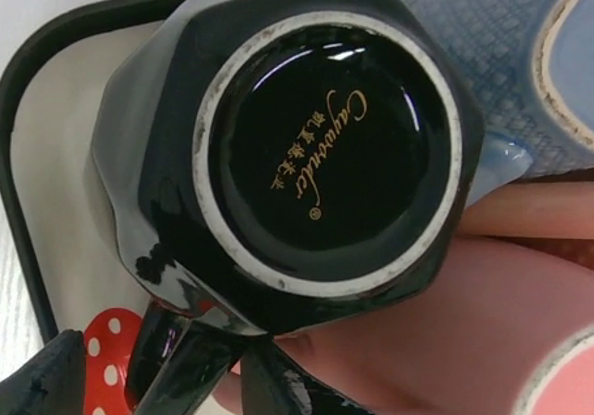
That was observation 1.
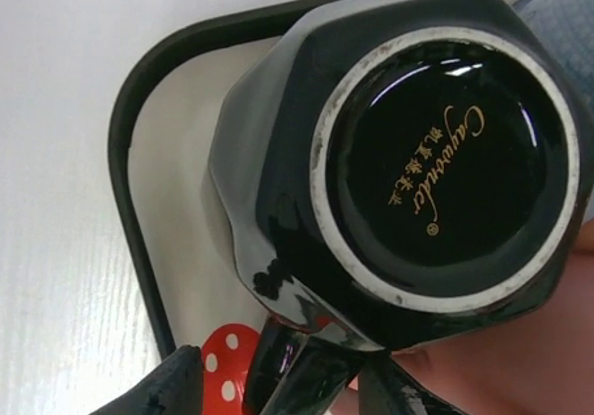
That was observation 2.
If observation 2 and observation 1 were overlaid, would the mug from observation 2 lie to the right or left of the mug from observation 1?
Right
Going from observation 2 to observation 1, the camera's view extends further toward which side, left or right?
Right
